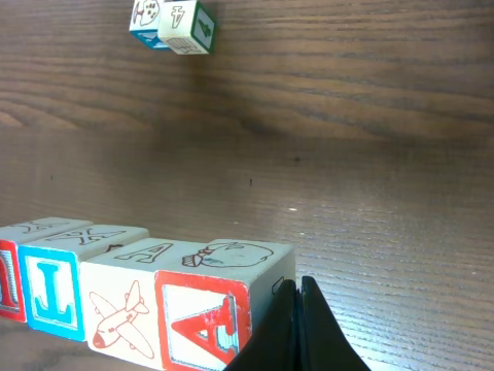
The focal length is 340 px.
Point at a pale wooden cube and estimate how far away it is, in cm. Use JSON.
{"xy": [186, 25], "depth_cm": 24.3}
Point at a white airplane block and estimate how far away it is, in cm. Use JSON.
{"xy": [118, 298], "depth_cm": 9.4}
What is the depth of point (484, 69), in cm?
20.6
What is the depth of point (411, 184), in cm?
21.0
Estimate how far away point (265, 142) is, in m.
0.244
